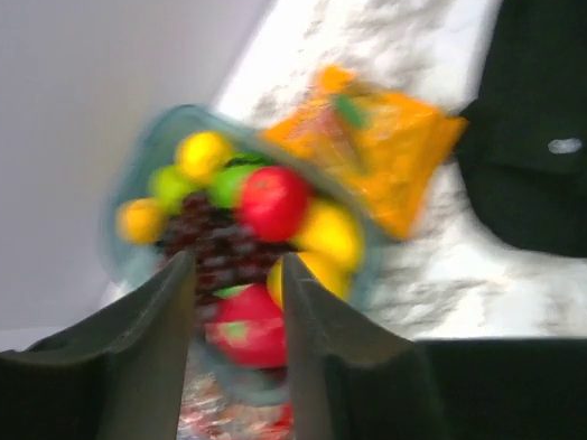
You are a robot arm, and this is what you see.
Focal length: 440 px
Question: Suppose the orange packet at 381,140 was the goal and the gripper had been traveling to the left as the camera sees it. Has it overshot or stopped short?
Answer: Overshot

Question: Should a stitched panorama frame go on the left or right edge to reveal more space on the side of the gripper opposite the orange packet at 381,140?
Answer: Left

